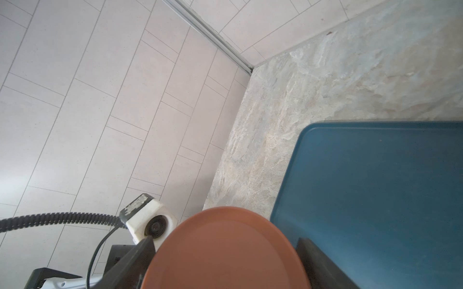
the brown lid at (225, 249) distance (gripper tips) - 0.7 inches
